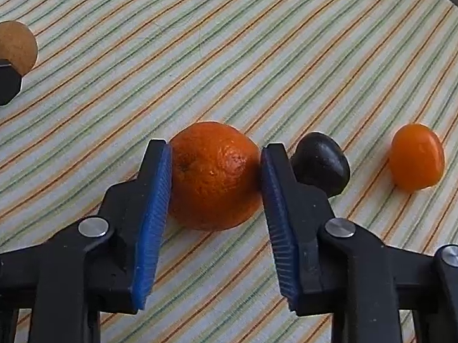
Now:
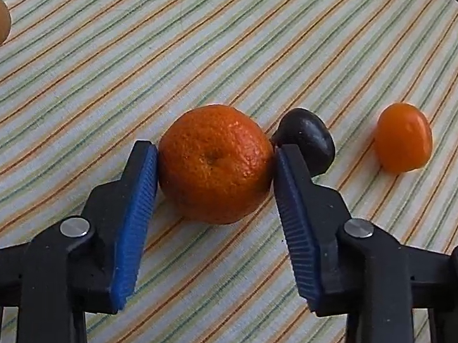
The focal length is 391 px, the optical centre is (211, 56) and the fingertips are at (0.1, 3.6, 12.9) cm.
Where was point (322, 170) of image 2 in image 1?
[337, 191]
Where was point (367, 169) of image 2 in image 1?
[381, 188]
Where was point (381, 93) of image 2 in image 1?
[395, 113]
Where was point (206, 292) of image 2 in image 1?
[227, 309]
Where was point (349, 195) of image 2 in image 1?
[365, 214]
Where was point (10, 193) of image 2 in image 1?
[38, 218]
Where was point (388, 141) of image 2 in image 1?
[401, 161]
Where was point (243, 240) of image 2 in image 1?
[262, 259]
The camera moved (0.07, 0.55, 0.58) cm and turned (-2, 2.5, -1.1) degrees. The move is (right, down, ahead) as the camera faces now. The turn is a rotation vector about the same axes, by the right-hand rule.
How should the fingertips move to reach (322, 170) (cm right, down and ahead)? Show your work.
Match in image 1: (337, 191)
Lens distortion: too large to triangulate
Depth ≈ 13.3 cm
Right of the camera ≈ 4.0 cm
Down from the camera ≈ 4.1 cm
Offset = (right, down, depth) - fingertips = (4.0, 4.1, 13.3) - (0.1, 3.6, 12.9) = (3.9, 0.5, 0.4) cm
Between the fingers? maybe
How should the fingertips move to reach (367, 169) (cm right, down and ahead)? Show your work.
Match in image 1: (381, 188)
Lens distortion: too large to triangulate
Depth ≈ 14.6 cm
Right of the camera ≈ 6.4 cm
Down from the camera ≈ 4.7 cm
Offset = (right, down, depth) - fingertips = (6.4, 4.7, 14.6) - (0.1, 3.6, 12.9) = (6.3, 1.1, 1.7) cm
Between the fingers? no
